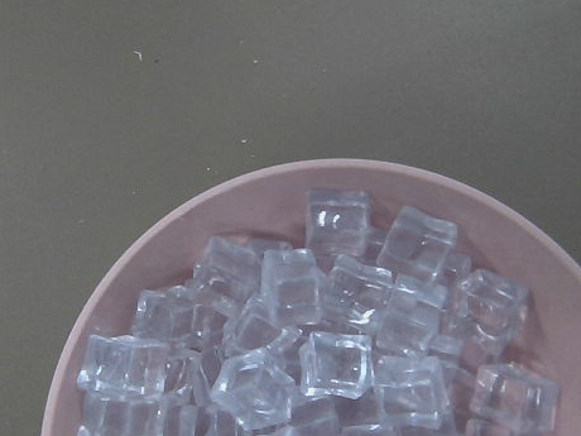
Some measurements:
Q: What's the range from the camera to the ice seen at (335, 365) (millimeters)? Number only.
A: 225
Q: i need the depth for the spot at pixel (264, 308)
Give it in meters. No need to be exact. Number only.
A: 0.23
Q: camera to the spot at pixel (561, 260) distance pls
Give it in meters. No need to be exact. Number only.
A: 0.20
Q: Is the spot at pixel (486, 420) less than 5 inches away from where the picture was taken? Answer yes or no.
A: No
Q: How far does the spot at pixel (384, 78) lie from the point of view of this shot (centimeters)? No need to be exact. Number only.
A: 34
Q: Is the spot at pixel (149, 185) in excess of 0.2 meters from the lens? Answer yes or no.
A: Yes
